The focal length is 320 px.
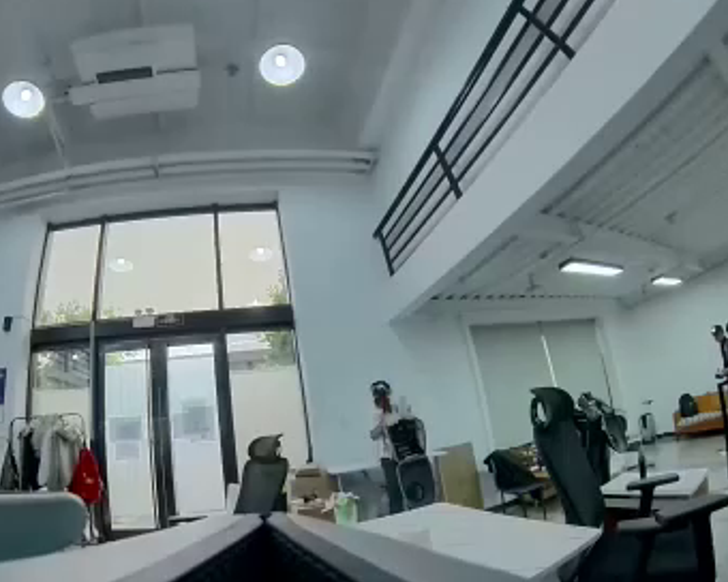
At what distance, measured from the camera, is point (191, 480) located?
2775 mm

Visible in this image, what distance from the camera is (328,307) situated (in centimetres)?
400.1

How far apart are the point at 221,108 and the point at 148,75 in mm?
1491

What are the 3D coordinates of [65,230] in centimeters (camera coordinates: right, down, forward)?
(-421.3, -113.9, 347.6)

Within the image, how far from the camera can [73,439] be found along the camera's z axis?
213.4 centimetres

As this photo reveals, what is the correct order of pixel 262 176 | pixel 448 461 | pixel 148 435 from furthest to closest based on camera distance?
pixel 262 176 → pixel 448 461 → pixel 148 435

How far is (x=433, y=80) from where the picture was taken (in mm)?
3342

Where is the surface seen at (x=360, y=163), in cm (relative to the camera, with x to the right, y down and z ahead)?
(0.4, -184.7, 478.0)

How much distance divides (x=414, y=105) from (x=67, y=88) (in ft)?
13.468

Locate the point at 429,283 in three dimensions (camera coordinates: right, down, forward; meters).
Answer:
(0.646, -0.079, 3.343)

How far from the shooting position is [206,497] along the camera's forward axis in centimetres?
275.7

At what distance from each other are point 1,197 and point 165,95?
2.867m

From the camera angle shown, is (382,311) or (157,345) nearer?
(157,345)

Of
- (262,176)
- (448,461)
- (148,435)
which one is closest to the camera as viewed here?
(148,435)

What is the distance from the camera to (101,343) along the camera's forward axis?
3.011 m

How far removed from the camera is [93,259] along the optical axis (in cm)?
342.3

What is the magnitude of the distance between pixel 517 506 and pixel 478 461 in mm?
749

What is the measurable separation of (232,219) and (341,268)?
1.752 metres

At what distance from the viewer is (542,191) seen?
2.213m

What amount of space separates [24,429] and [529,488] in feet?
18.380

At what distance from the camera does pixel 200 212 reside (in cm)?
431.0

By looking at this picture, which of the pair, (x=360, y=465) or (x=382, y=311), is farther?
(x=382, y=311)

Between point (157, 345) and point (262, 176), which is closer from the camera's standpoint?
point (157, 345)
